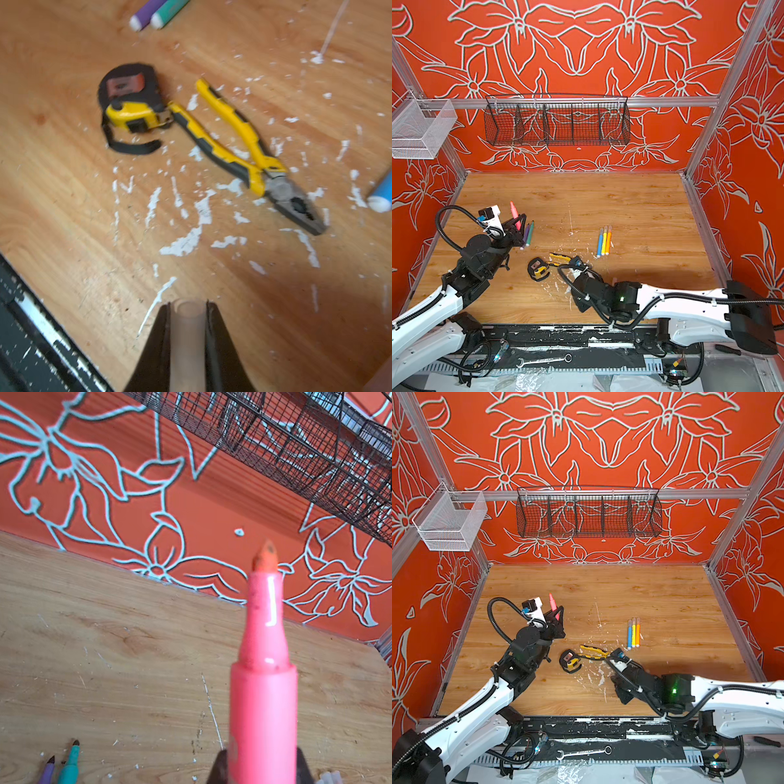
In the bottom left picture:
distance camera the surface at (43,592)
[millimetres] Roughly 462 millimetres.
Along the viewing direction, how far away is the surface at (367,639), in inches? Roughly 31.8 inches.
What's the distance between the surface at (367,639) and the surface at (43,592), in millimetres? Roughly 803 millimetres.
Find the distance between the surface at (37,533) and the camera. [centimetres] Roughly 55.6 centimetres.
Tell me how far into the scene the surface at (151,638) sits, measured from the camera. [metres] Roughly 0.472 metres.
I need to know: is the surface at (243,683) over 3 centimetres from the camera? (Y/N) Y.
